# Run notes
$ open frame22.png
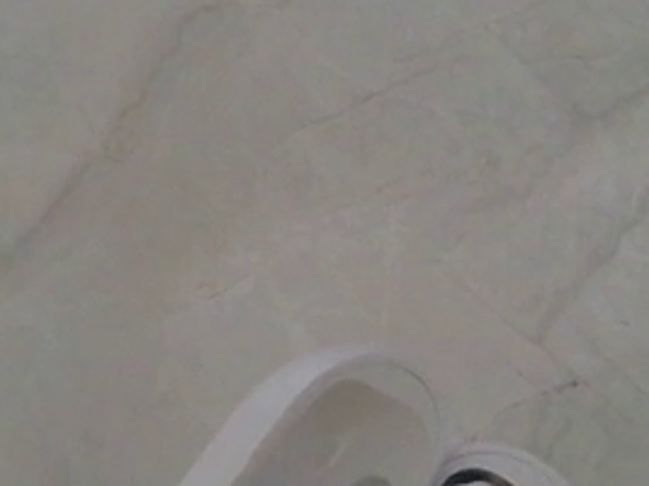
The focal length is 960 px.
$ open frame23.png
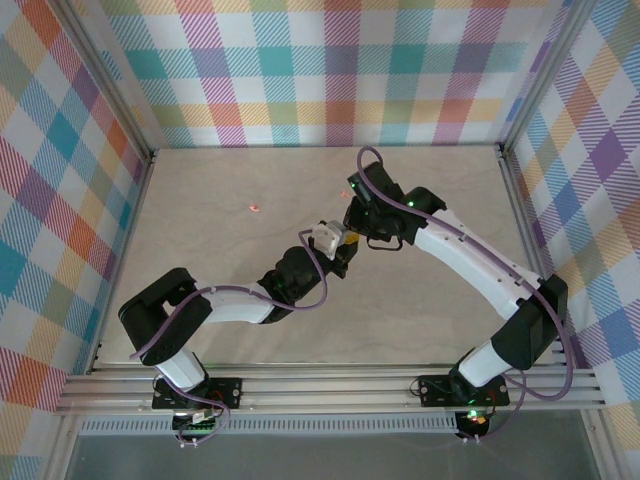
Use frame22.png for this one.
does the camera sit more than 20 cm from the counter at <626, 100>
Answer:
Yes.
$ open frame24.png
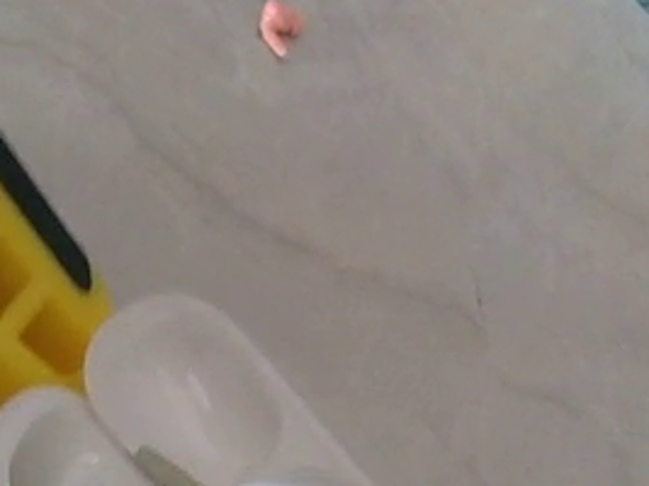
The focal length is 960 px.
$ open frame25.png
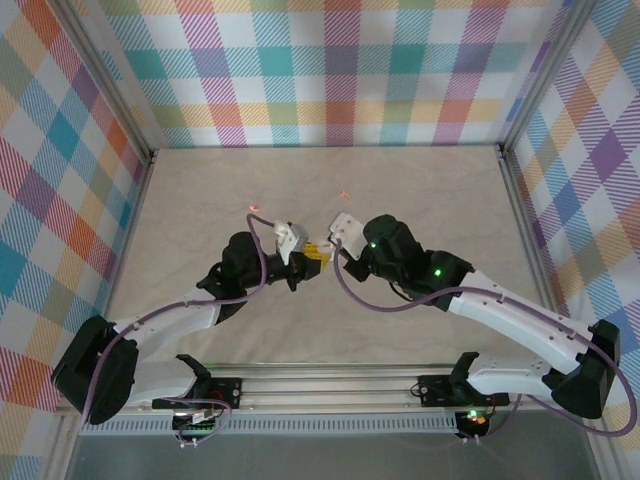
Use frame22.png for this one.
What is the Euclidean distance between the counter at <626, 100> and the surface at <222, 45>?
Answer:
Approximately 14.2 cm.
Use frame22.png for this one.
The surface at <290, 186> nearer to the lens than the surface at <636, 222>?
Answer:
No.
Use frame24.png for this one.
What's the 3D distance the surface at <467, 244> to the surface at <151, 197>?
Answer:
Approximately 15.2 cm.
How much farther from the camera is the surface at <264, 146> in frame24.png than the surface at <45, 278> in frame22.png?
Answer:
8.7 cm.
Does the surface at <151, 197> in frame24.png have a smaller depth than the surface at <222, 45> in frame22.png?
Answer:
No.
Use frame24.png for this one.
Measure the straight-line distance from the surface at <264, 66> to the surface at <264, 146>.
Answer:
Approximately 5.1 cm.
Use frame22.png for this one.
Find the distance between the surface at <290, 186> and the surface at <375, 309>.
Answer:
Approximately 5.3 cm.
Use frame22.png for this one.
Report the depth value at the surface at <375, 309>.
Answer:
Approximately 31.9 cm.
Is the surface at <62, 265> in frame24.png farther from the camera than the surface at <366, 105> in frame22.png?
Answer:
No.
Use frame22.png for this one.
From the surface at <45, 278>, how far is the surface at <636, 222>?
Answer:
Approximately 21.8 cm.
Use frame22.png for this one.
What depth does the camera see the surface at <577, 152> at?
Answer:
Approximately 30.0 cm.
